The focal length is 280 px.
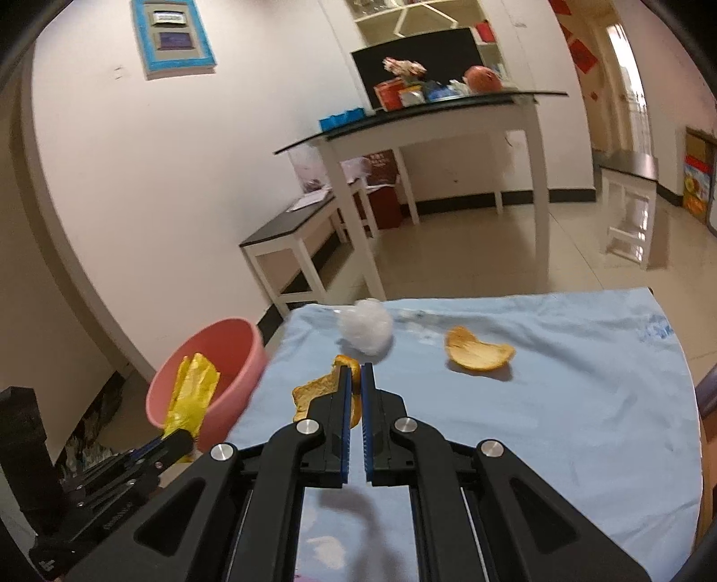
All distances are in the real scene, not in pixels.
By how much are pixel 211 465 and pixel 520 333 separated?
0.29m

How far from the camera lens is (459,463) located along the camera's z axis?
68 mm

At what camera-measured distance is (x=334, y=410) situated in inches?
3.64

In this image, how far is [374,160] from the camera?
5.400 feet

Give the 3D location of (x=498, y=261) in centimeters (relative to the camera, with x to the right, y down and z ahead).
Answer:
(69.7, -20.5, 121.4)

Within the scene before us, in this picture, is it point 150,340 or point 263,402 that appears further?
point 150,340

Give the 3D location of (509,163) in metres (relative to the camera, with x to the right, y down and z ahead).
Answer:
(1.026, -0.936, 1.463)

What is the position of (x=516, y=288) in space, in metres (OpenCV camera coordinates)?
(0.683, -0.063, 1.030)

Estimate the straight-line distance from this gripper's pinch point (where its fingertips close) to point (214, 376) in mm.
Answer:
148

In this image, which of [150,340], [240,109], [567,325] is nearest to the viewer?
[567,325]

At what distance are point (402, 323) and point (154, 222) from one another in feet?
3.02

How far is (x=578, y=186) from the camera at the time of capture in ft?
4.52

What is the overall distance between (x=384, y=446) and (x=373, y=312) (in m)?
0.23

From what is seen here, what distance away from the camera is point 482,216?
164.2cm

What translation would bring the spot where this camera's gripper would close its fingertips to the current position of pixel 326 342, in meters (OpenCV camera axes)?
(-0.040, 0.015, 0.231)

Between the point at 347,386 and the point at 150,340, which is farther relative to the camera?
the point at 150,340

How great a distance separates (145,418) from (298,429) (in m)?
1.59

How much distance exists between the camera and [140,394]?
4.070ft

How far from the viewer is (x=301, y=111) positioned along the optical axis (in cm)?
155.9

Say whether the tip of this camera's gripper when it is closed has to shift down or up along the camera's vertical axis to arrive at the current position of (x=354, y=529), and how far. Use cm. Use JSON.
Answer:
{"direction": "down", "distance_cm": 14.1}

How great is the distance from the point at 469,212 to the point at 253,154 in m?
1.43

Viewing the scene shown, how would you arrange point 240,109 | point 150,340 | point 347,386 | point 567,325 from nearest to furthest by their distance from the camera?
point 347,386 < point 567,325 < point 150,340 < point 240,109

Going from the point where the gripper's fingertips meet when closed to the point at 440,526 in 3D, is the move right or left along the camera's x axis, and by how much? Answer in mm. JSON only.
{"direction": "right", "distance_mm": 17}

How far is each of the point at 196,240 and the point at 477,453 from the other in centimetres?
112.2

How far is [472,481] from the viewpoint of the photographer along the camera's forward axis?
63 mm

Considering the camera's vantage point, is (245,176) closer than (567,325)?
No

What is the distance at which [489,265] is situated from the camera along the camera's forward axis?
3.985 feet
